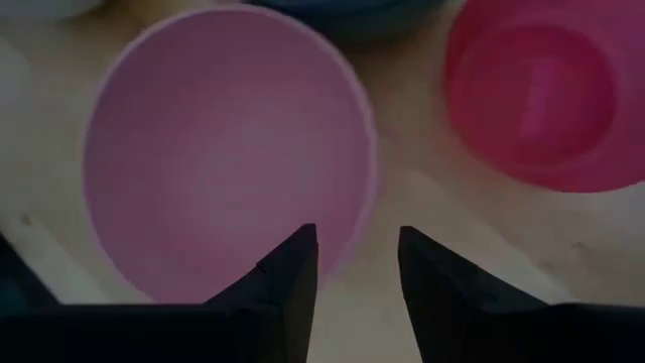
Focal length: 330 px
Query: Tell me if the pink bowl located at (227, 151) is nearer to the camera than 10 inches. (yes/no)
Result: Yes
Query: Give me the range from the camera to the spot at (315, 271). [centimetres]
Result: Around 9.3 centimetres
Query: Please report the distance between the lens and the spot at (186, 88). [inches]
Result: Around 7.4 inches
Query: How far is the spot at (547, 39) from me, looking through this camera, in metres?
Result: Around 0.188 metres
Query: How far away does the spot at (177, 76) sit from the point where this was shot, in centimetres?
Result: Around 18.3 centimetres
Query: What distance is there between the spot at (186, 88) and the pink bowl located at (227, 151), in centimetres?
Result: Around 4.5 centimetres
